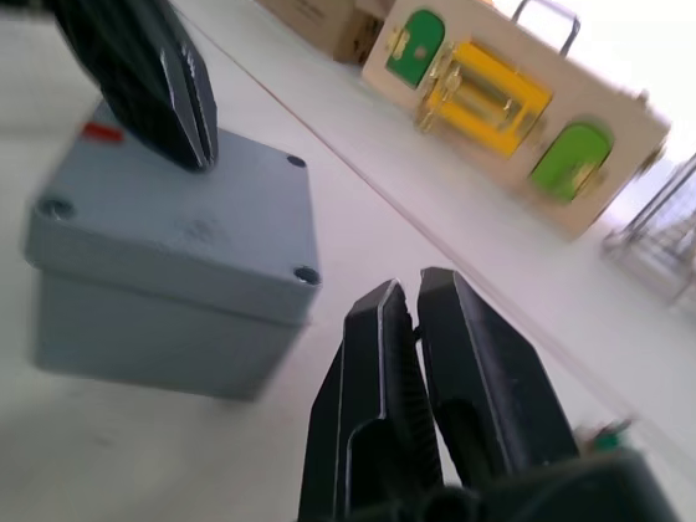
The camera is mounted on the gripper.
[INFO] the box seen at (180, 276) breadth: 6.6 cm
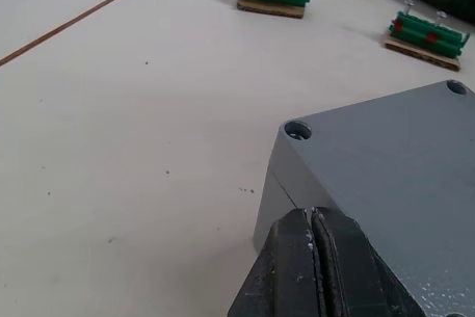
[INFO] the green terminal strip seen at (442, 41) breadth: 1.5 cm
